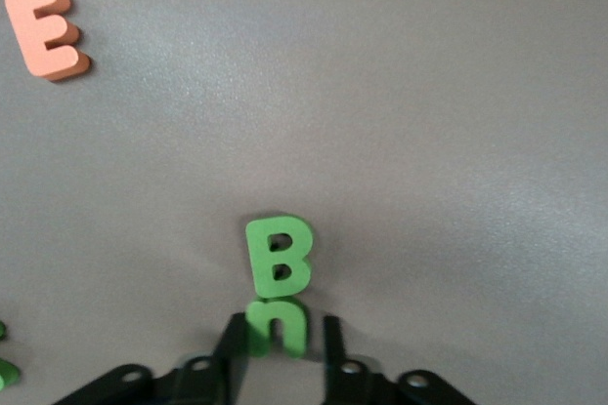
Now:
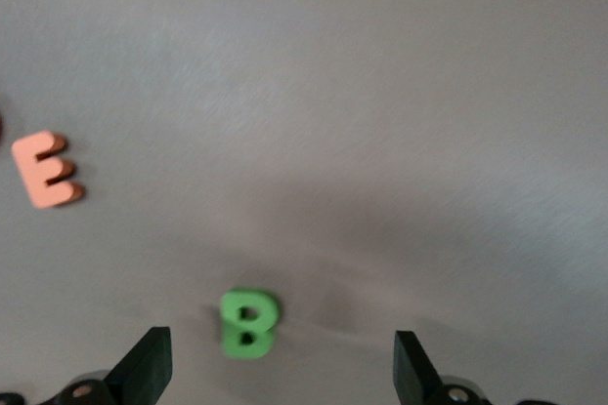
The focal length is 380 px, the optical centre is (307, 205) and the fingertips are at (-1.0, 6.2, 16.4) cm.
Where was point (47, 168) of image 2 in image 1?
[48, 27]
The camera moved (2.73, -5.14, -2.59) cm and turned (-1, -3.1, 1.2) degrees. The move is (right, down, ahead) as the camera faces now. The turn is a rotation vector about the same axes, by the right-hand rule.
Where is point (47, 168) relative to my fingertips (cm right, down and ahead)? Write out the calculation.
Same point in image 1: (48, 27)
Lens distortion: small
With the camera's turn undone = (48, 27) rotated by (1, 3.1, -1.2) degrees = (72, 30)
Disparity in y = 30 - 168 = -138 px
Pixels from centre = 30 - 205 = -175 px
Depth = (focal length * move down - pixels from centre * move ahead) / disparity = (380 * (-5.14) - (-175) * (-2.59)) / (-138) = (-1953.2 - 453.25) / (-138) = -2406.45 / (-138) = 17.4 cm
Right of the camera = (x - centre x) * depth / focal length = (47 - 307) * 17.4 / 380 = -11.9 cm
Down from the camera = (y - centre y) * depth / focal length = (168 - 205) * 17.4 / 380 = -1.7 cm
From the fingertips = (right, down, depth) - fingertips = (-11.9, -1.7, 17.4) - (-1.0, 6.2, 16.4) = (-10.9, -7.9, 1.0) cm
Between the fingers? no
